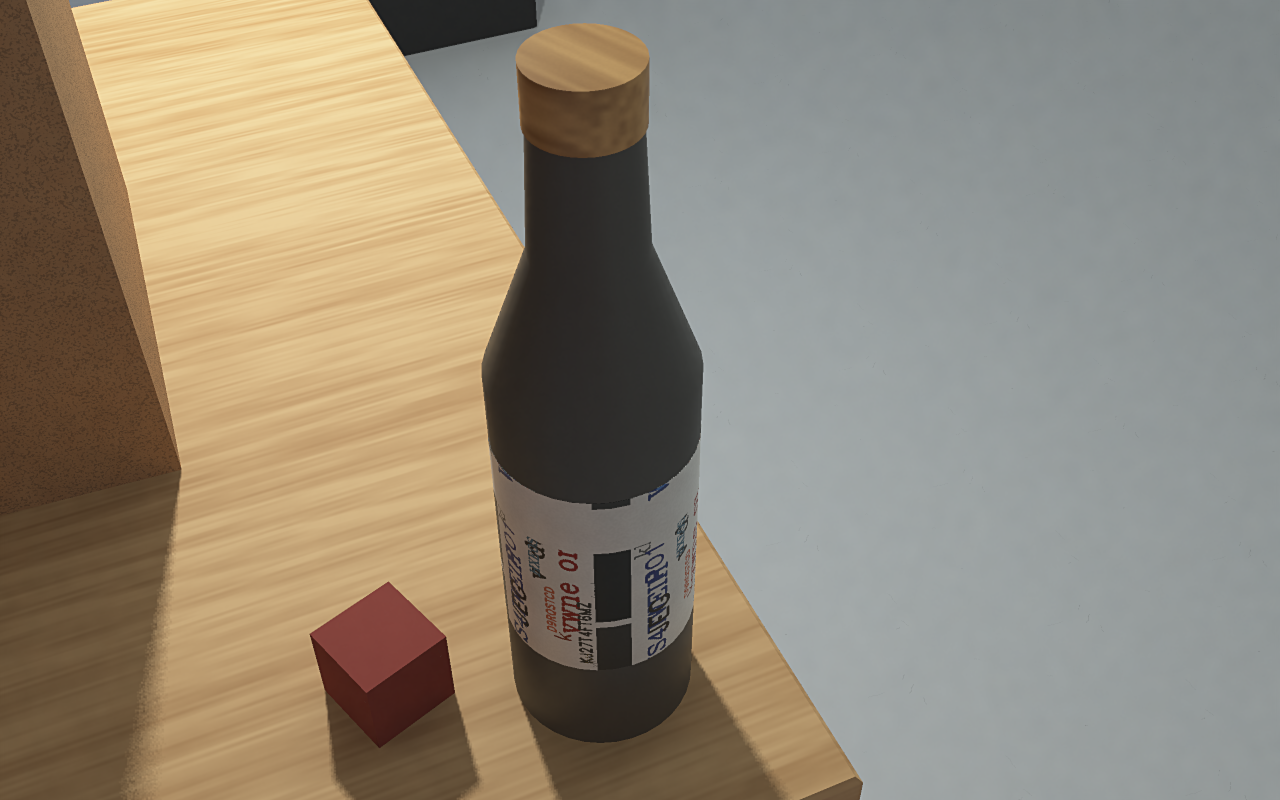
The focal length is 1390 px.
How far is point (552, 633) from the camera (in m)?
0.41
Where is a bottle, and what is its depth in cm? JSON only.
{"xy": [593, 406], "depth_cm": 35.0}
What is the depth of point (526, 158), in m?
0.32
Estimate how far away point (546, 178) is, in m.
0.32
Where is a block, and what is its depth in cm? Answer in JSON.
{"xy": [383, 663], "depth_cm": 43.4}
